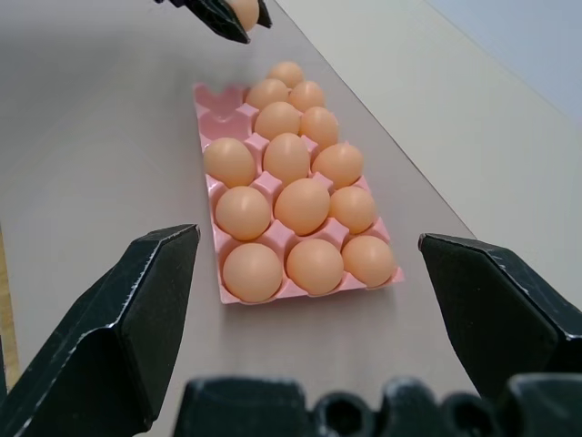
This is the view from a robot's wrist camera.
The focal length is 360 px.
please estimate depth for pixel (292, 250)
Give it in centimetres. 25.0 centimetres.
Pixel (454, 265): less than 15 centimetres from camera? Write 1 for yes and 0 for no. 1
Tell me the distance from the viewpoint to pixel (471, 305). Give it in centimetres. 7.7 centimetres.
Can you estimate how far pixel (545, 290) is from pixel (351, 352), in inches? 7.6 inches.
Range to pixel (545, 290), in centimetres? 6.4 centimetres.
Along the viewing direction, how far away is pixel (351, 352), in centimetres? 24.1 centimetres.
